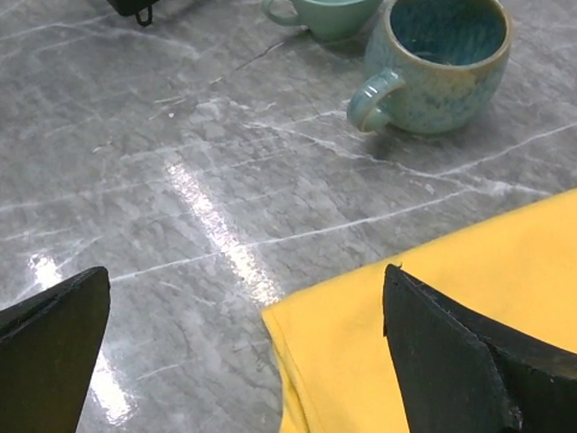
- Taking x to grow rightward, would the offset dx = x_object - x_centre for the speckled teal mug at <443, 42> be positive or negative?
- Positive.
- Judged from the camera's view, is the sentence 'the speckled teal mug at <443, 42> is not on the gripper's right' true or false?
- False.
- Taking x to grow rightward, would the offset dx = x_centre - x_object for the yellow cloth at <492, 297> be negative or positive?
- Negative.
